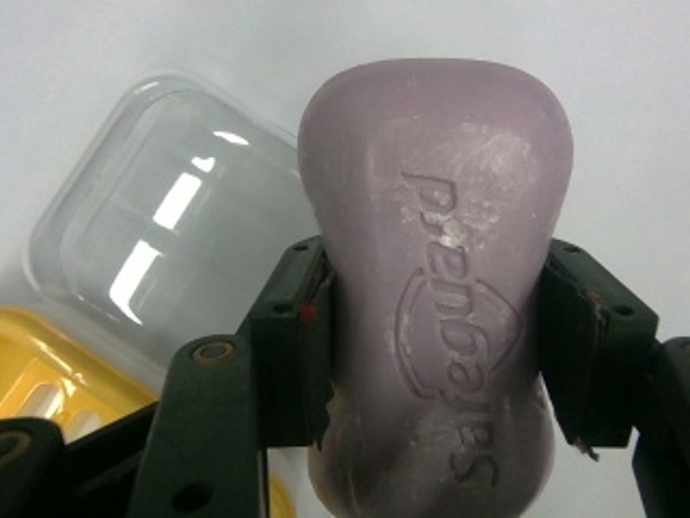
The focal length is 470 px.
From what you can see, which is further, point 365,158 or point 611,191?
point 611,191

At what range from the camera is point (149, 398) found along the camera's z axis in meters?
0.156

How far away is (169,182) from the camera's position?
18.9 cm

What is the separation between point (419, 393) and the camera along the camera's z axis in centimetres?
7.5

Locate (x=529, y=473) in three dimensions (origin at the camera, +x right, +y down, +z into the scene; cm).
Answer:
(3.1, 3.7, 7.7)

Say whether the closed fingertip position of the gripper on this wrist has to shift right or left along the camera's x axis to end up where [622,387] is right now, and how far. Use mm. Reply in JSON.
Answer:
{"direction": "right", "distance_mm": 21}

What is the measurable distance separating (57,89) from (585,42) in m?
0.212

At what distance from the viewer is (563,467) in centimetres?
18.4

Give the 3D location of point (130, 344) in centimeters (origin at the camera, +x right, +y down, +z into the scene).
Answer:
(-8.3, 3.3, 18.9)

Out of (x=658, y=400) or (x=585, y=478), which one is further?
(x=585, y=478)

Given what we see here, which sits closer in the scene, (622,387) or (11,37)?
(622,387)

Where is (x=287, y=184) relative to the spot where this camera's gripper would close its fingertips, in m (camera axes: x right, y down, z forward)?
(-0.043, -0.036, 0.077)

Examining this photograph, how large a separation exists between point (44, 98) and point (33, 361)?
0.329ft

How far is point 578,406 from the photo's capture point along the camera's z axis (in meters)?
0.070

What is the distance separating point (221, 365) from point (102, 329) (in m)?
0.144

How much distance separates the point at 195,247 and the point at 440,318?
13.8 cm

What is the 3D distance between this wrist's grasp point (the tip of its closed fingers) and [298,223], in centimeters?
8.8

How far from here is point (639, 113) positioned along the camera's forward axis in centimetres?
18.4

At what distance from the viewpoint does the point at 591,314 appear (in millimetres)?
67

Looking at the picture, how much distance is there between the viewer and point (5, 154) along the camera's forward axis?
0.190 meters

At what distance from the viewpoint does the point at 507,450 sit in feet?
0.247

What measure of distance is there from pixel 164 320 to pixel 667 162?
0.215 m

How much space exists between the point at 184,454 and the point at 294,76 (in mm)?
164

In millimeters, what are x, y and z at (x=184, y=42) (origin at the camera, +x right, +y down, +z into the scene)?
(-63, -85, 189)

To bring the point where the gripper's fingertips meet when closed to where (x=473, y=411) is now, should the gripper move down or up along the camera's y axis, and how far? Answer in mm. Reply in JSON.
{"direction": "down", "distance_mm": 18}
